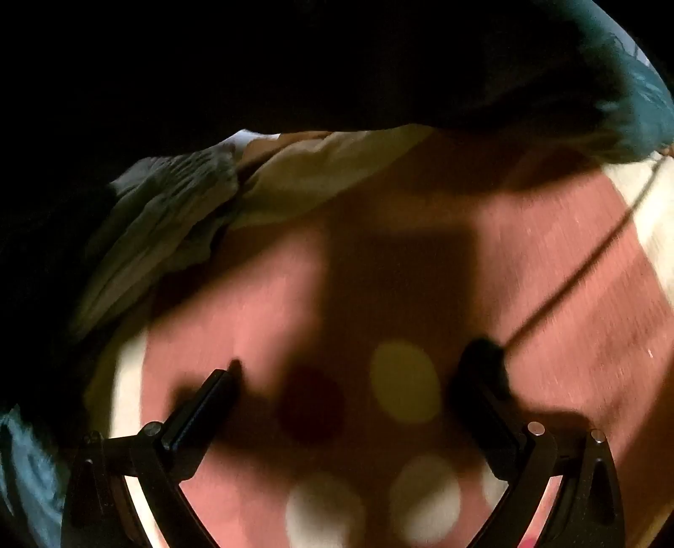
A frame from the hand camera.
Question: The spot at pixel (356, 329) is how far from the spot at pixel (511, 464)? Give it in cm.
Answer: That's roughly 7.3cm.

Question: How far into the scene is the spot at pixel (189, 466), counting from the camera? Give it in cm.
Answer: About 6.3cm.

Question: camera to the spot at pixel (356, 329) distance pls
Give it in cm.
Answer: 9.7cm.

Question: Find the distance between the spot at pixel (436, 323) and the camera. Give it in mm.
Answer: Maybe 91mm.

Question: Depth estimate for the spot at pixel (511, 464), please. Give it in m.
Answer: It's 0.053m away.

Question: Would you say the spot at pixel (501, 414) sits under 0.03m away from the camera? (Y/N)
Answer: N

